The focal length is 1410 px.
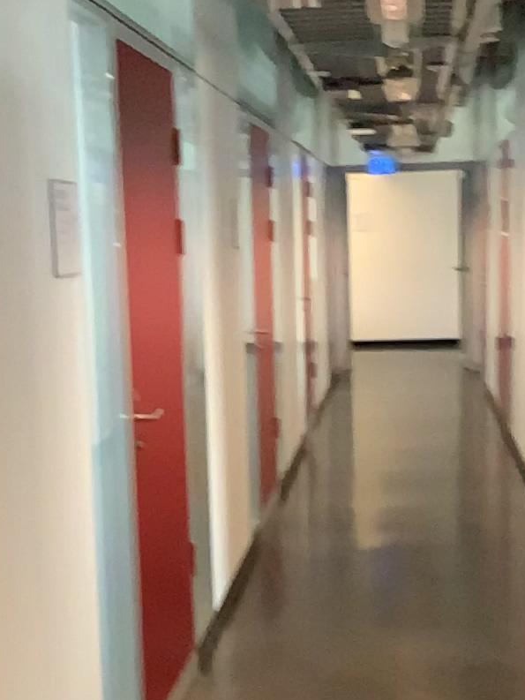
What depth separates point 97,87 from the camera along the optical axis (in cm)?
368

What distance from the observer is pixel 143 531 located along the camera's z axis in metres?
4.14

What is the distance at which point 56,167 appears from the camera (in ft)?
10.4

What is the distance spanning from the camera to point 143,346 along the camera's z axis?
4.16 metres

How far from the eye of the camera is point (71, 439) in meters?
3.20

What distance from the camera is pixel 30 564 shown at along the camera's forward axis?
2.88 m
